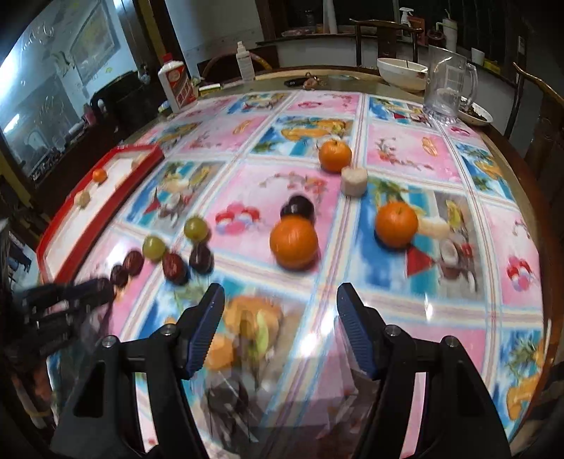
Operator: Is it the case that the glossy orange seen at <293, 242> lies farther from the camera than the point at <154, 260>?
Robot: No
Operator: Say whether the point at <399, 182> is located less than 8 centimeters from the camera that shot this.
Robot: No
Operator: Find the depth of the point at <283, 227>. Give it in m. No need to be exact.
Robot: 0.15 meters
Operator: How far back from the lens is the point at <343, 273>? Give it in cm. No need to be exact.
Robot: 16 centimeters
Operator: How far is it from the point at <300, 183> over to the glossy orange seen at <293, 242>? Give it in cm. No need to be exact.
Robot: 10 centimeters
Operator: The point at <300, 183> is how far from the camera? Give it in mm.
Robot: 222 millimeters
